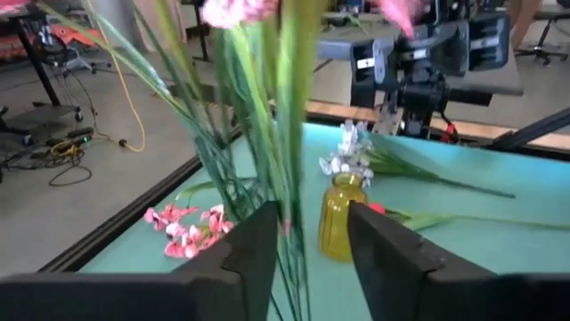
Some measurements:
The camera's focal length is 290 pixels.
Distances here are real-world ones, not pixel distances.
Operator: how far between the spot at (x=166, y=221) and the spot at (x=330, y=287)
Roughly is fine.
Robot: Just about 25 centimeters.
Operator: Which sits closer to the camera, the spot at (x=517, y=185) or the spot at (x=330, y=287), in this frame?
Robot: Should be the spot at (x=330, y=287).
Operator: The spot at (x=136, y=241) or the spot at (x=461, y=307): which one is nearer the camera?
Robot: The spot at (x=461, y=307), I think.
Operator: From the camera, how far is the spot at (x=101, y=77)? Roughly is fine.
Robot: Around 405 centimeters.
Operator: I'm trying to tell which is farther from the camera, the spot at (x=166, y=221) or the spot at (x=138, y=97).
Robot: Looks like the spot at (x=138, y=97).
